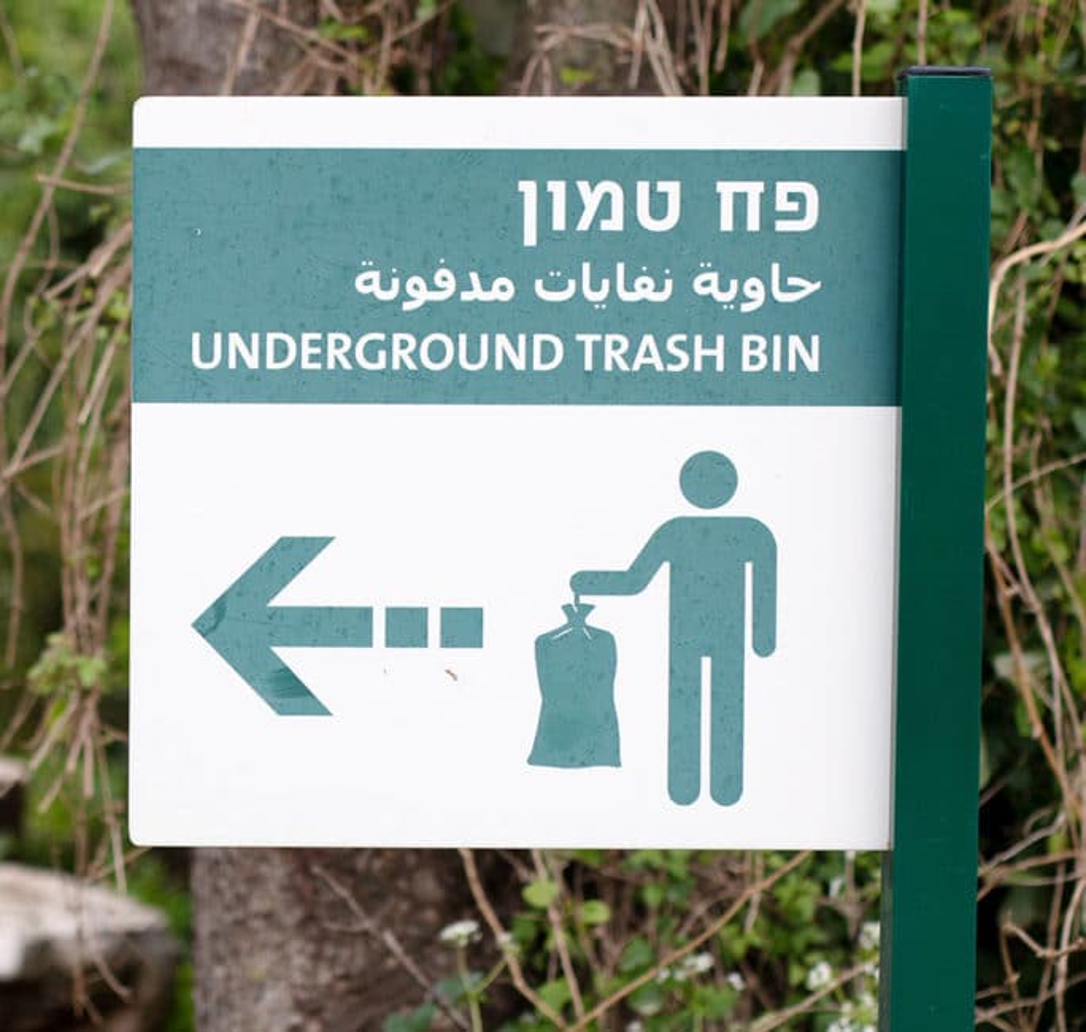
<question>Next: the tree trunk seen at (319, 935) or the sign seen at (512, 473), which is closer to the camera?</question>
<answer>the sign</answer>
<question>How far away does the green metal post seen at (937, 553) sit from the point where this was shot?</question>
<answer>about 1.3 m</answer>
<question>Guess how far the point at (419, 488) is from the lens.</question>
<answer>about 1.3 m</answer>
